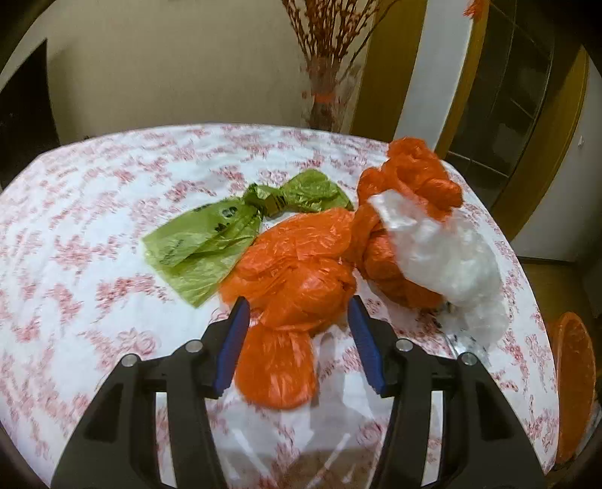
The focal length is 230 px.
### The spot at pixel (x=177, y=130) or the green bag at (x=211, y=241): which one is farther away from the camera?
the spot at pixel (x=177, y=130)

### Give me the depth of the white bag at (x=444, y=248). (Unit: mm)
about 120 millimetres

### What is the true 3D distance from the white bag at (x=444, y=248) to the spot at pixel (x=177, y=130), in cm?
about 44.0 centimetres

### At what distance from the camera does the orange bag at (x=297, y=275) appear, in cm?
about 13.5 centimetres

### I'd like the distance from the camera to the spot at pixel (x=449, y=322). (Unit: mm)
about 142 millimetres

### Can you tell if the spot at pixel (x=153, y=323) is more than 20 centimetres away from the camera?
no

